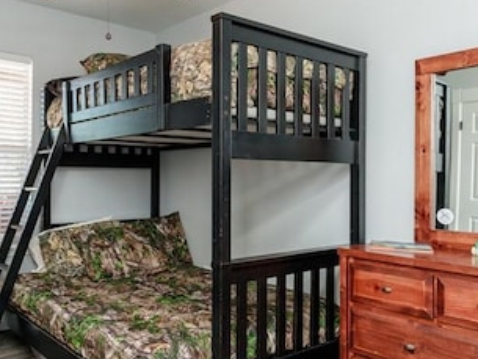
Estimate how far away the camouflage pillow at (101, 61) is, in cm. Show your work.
Endpoints: (83, 69), (127, 55)
True size ≈ 29.9 cm
Size in pixels = √((127 - 83)² + (69 - 55)²) = 46 px
Focal length ≈ 470 px
Distance from the camera = focal length × true size / size in pixels = 470 × 29.9 / 46 = 305.5 cm
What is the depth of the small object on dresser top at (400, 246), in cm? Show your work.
Endpoints: (367, 245), (432, 248)
True size ≈ 29.8 cm
Size in pixels = √((432 - 367)² + (248 - 245)²) = 65 px
Distance from the camera = focal length × true size / size in pixels = 470 × 29.8 / 65 = 215.5 cm
